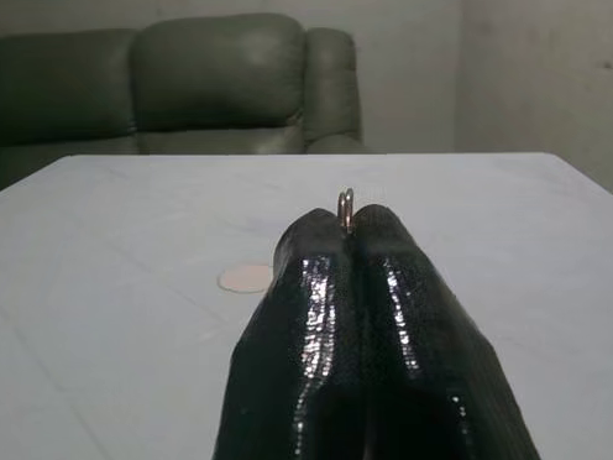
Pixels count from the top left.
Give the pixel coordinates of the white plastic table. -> (98, 330)
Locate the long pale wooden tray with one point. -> I'd need a view that shows the long pale wooden tray, and this one doesn't.
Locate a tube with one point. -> This image doesn't seem to have a tube in it.
